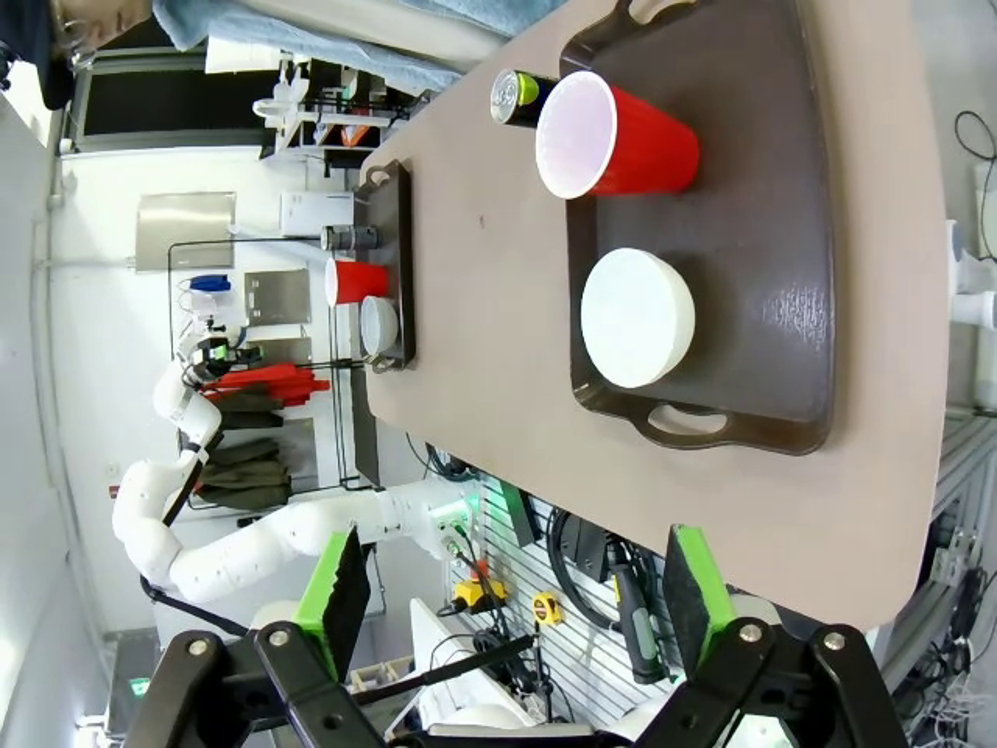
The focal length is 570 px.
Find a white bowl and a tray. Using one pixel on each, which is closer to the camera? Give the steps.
White bowl: at (639, 310), depth ≈ 43.2 cm
Tray: at (722, 63), depth ≈ 38.5 cm
Compare the depths: 38.5 < 43.2
Closer: tray
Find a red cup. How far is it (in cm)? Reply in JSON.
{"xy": [645, 159], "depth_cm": 38.1}
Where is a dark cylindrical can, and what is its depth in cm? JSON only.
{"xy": [521, 92], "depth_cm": 44.1}
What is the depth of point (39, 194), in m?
3.257
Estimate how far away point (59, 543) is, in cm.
353.9
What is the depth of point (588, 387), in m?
0.562
